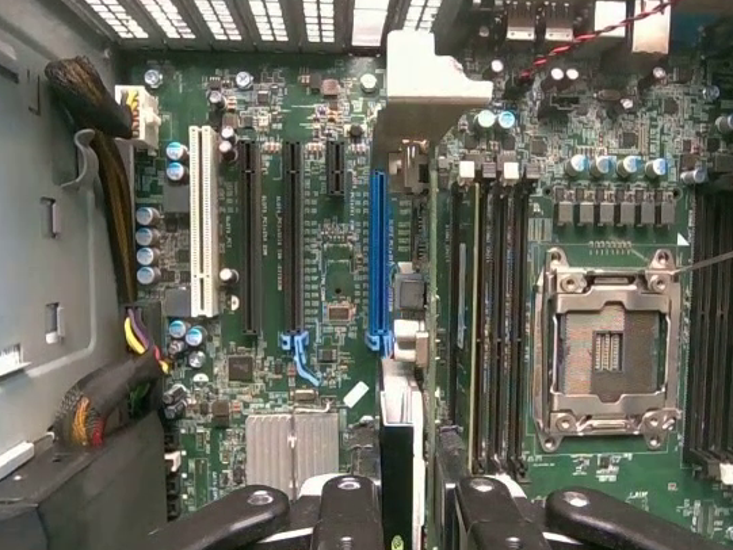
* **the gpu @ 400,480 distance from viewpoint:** 12.9 cm
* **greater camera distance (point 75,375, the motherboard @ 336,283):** The motherboard @ 336,283
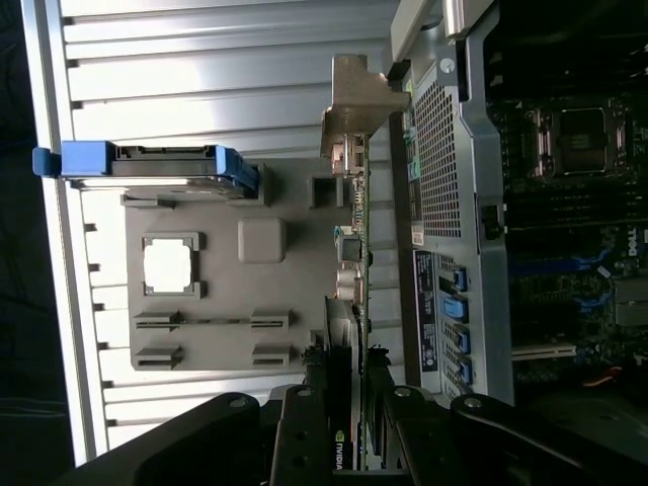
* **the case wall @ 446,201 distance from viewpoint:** 27.7 cm
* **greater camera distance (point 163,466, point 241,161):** Point 241,161
